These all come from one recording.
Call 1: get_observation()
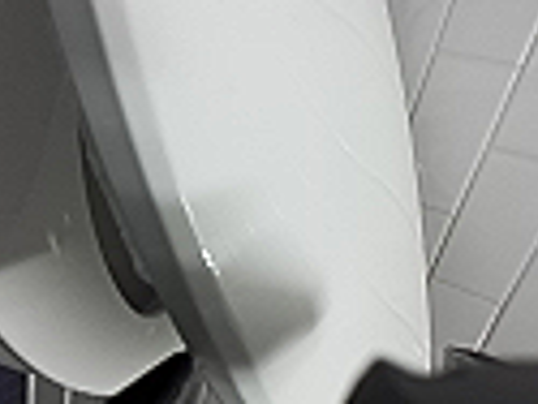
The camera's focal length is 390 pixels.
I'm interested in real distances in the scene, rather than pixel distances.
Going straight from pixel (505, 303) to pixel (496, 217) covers 10.5 centimetres.
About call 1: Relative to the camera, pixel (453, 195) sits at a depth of 46.4 centimetres.
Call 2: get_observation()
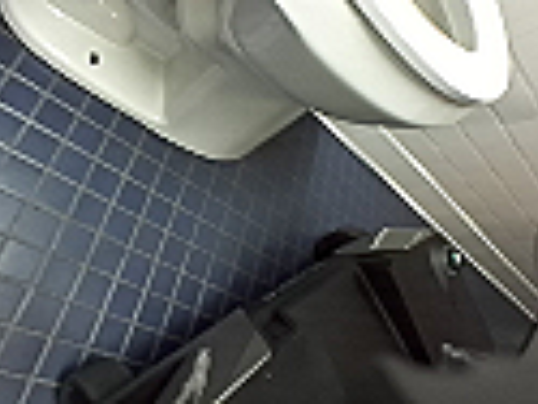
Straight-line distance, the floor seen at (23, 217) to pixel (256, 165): 47.1 centimetres.
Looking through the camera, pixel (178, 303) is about 65.4 centimetres away.
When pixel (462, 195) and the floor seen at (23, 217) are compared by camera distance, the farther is pixel (462, 195).
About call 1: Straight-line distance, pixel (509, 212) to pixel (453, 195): 6.0 centimetres.
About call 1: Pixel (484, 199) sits 45.4 centimetres from the camera.
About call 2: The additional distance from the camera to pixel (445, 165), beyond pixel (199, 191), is 37.1 centimetres.
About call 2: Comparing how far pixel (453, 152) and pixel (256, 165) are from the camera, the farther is pixel (453, 152).
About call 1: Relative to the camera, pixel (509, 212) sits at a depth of 44.7 centimetres.
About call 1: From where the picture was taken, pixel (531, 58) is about 41.0 centimetres away.
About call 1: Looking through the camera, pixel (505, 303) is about 46.6 centimetres away.
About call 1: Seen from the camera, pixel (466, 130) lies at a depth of 44.7 centimetres.
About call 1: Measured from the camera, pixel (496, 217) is 45.3 centimetres away.
